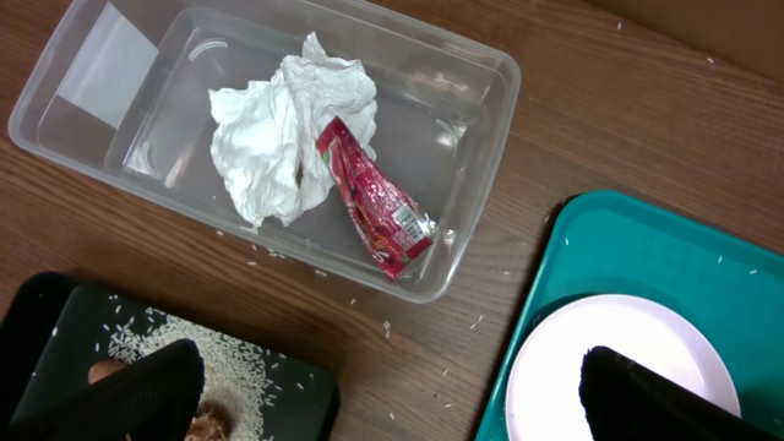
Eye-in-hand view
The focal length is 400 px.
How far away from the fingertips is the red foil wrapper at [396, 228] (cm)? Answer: About 25.0cm from the red foil wrapper at [396, 228].
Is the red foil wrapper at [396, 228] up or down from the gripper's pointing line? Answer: Shift down.
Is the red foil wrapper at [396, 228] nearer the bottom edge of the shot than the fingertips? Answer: No.
